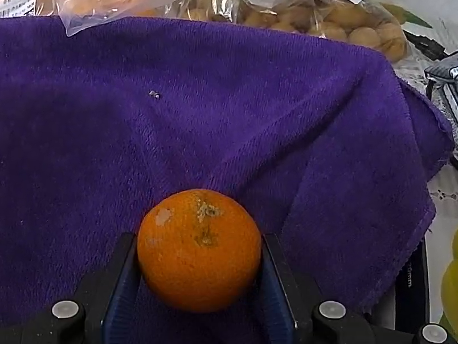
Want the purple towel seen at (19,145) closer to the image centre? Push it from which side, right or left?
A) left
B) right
A
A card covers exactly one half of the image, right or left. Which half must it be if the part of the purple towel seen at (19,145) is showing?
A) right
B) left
A
